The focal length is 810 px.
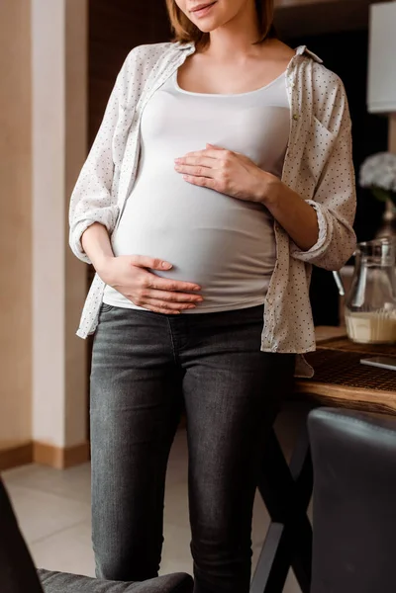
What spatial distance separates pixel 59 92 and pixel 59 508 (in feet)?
5.27

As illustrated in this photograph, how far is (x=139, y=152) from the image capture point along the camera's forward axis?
135cm

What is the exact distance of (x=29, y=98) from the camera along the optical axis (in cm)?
331

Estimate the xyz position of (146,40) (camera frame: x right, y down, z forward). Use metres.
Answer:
(-0.25, -1.24, 3.92)

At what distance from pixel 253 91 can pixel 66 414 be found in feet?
7.40

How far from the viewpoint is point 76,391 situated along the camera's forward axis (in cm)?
337

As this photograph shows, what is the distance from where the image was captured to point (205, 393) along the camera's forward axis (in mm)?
1220

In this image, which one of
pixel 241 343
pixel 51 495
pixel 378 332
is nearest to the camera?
pixel 241 343

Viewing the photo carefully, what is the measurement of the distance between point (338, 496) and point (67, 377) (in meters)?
2.75

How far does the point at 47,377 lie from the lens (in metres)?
3.36

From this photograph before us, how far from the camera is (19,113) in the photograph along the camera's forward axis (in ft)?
10.8

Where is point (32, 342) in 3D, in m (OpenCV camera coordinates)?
(-0.69, 0.19, 3.39)

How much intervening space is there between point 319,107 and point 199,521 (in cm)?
70

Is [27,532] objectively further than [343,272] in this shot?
No

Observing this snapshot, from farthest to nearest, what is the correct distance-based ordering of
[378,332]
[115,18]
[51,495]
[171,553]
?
[115,18], [51,495], [171,553], [378,332]

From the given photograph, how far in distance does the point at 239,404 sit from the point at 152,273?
0.24 metres

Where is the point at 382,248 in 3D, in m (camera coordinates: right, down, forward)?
(0.43, -0.11, 1.88)

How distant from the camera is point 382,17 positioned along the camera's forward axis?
3.51 meters

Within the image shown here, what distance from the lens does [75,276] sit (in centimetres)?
332

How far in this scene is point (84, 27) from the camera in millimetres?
3297

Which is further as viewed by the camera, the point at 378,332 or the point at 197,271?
the point at 378,332

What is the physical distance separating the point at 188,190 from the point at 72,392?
2235 millimetres

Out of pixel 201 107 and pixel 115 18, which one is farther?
pixel 115 18
